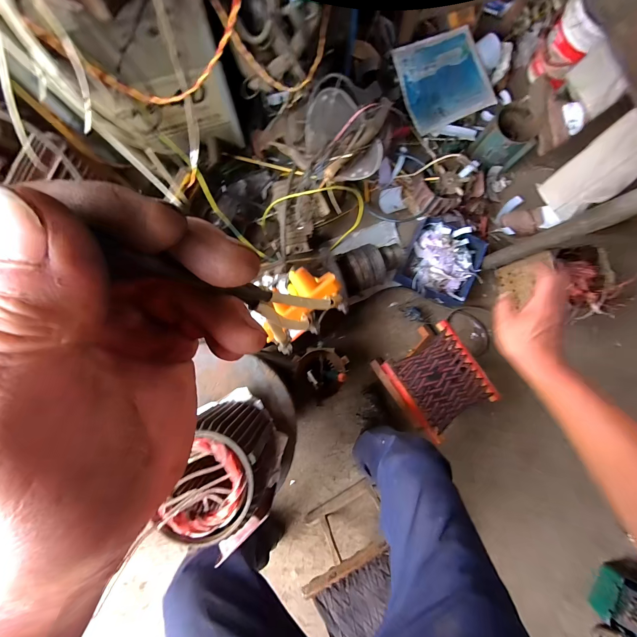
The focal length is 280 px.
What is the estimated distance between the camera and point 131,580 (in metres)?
0.906

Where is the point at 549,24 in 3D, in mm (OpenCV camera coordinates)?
(866, -1104, 1038)

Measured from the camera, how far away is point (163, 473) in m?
0.114

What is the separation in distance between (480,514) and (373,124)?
1.386 meters

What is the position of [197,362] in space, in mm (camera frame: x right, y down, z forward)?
(-271, 99, 619)

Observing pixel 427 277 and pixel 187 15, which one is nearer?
pixel 187 15

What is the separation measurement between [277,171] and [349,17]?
445 millimetres

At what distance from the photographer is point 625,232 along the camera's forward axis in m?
0.790

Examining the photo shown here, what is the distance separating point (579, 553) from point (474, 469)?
34.2cm

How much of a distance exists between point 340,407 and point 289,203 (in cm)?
69.3

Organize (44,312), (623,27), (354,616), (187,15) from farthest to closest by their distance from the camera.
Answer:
1. (354,616)
2. (187,15)
3. (623,27)
4. (44,312)

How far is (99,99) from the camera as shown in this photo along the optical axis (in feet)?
1.871

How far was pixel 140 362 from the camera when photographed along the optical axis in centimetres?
11.6

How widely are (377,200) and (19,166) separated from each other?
40.61 inches

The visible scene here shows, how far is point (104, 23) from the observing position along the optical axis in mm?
498

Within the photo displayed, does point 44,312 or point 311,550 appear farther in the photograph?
point 311,550

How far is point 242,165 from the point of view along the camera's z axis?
3.235 ft

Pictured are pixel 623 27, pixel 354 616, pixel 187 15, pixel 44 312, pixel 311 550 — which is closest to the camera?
pixel 44 312

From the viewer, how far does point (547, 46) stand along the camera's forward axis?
102.0cm

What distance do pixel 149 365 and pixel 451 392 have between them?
33.73 inches

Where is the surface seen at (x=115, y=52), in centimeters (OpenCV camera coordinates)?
(-40.6, -53.1, 55.3)

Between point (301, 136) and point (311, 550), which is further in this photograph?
point (311, 550)

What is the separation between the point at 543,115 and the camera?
886 millimetres
